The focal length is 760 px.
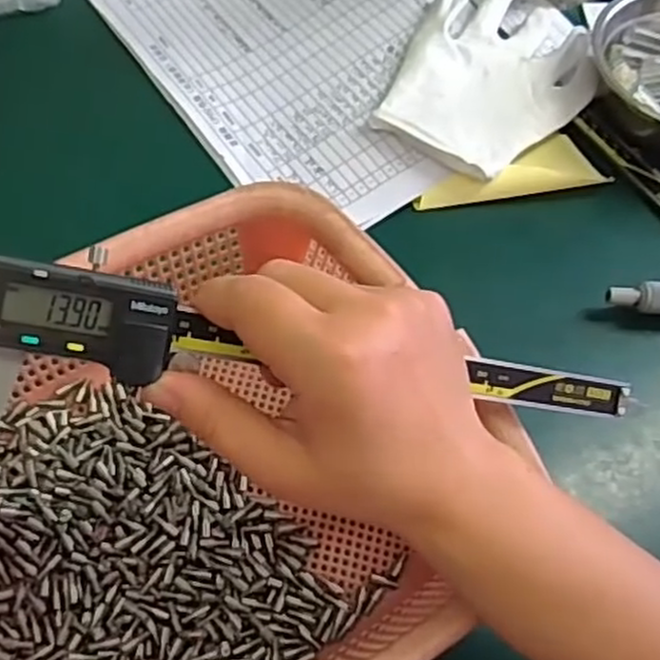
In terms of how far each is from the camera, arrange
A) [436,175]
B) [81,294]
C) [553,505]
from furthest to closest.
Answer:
[436,175] → [553,505] → [81,294]

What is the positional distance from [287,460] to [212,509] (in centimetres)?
12.5

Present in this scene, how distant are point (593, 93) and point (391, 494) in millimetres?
381

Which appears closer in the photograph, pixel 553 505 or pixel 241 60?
pixel 553 505

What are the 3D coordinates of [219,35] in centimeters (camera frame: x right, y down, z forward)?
(-8.0, -20.5, 54.0)

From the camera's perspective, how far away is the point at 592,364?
0.433m

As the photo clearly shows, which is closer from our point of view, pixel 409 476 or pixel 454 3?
pixel 409 476

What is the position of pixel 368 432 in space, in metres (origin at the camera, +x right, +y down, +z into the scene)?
(0.011, 0.032, 0.230)

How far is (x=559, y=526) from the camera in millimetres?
262

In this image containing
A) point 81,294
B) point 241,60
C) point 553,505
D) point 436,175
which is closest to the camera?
point 81,294

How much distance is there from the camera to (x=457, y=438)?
0.838 feet

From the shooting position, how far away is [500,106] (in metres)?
0.501

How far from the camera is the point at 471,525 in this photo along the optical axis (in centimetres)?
25.0

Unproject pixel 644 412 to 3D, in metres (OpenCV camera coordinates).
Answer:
(0.166, 0.046, 0.417)

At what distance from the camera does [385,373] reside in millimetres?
229

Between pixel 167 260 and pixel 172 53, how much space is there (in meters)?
0.229

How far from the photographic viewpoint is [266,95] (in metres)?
0.511

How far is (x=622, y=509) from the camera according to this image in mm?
394

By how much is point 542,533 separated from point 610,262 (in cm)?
26.4

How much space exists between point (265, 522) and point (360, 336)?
0.526 ft

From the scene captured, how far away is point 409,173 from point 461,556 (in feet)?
0.927

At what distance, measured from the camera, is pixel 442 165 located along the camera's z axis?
47.8 cm
